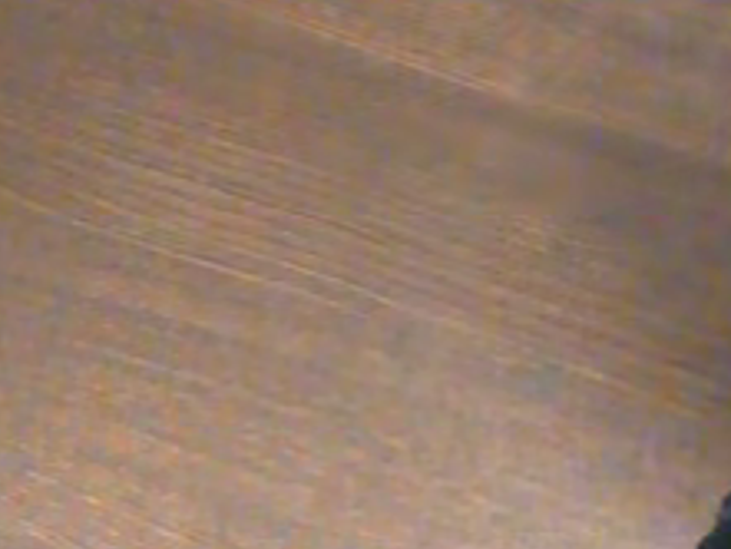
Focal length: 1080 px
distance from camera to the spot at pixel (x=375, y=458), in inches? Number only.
17.0
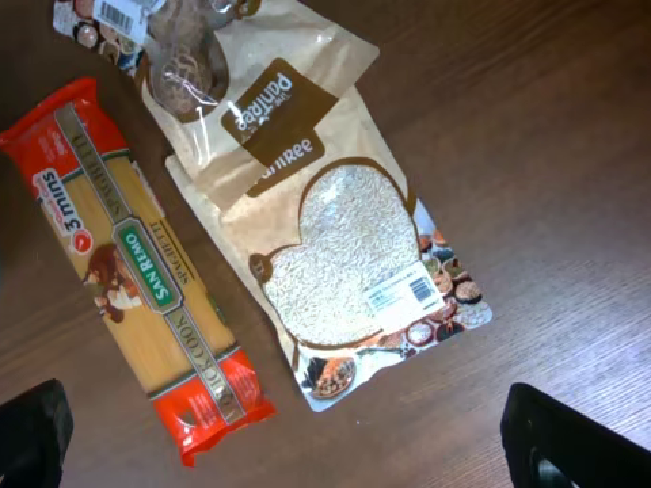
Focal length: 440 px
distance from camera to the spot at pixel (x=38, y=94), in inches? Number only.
14.1
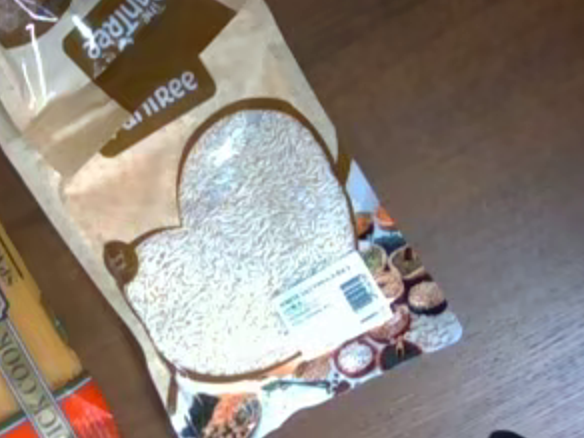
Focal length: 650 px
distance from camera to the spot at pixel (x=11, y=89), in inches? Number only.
12.1
